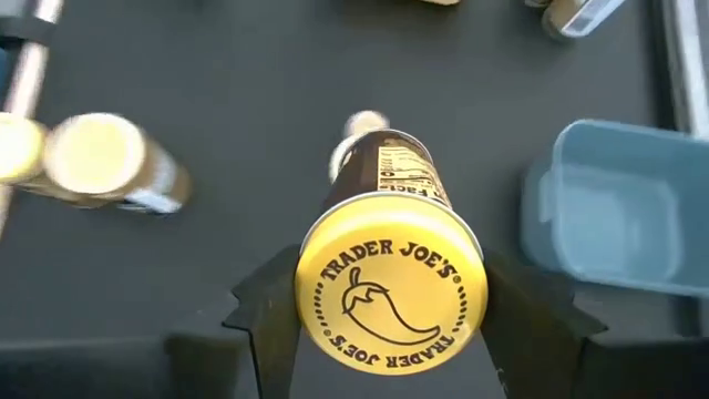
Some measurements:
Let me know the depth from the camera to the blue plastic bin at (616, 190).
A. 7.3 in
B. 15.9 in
B
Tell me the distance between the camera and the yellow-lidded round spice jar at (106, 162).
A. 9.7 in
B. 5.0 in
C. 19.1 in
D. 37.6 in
A
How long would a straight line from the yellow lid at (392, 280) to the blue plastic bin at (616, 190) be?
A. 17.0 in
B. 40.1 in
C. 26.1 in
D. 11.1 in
A
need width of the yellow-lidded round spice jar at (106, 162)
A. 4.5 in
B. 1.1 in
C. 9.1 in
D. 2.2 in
D
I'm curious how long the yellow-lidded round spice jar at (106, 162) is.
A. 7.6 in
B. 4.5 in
B
